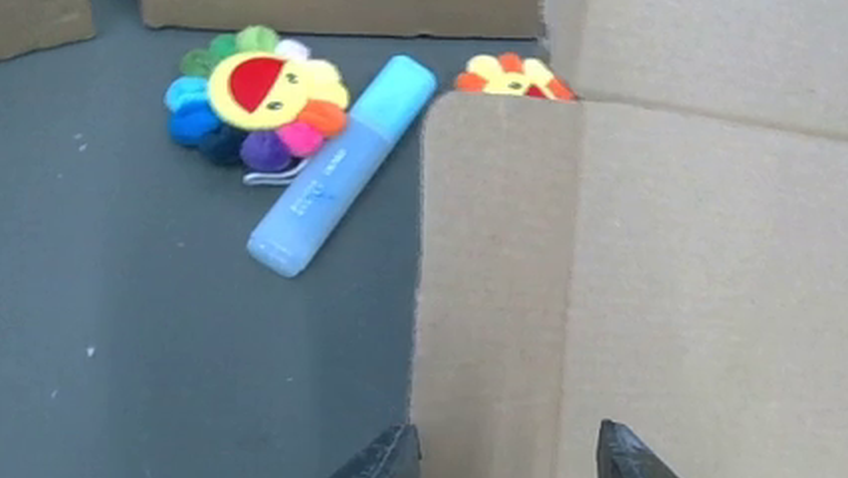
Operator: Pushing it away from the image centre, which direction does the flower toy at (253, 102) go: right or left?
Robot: left
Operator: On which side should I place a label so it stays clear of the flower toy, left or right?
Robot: right
